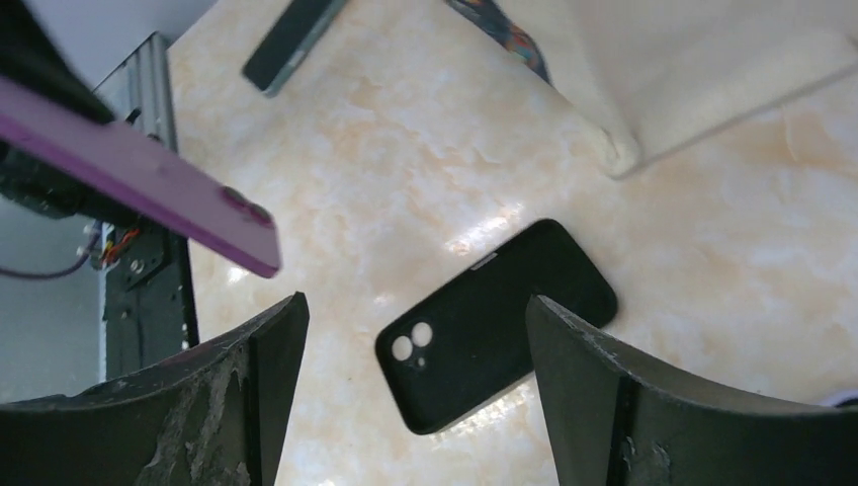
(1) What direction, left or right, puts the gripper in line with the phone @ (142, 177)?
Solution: left
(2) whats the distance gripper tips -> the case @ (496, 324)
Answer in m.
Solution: 0.140 m
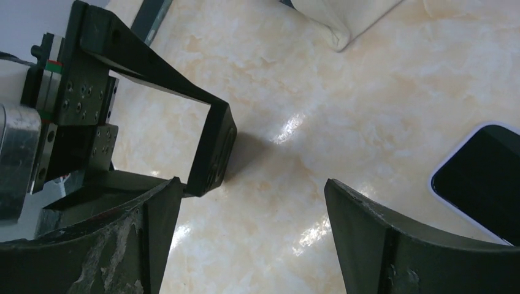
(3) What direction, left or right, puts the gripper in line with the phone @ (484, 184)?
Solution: right
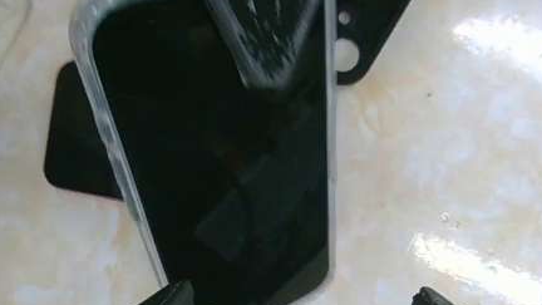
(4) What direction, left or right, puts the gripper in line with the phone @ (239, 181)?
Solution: left
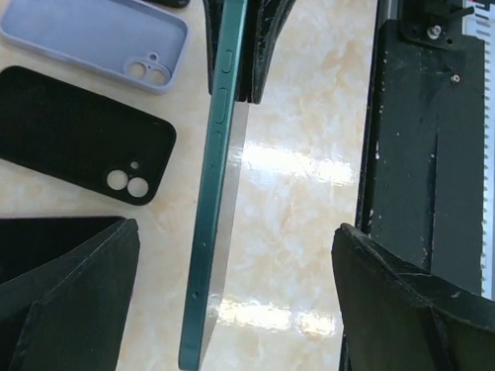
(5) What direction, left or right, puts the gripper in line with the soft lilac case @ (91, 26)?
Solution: left
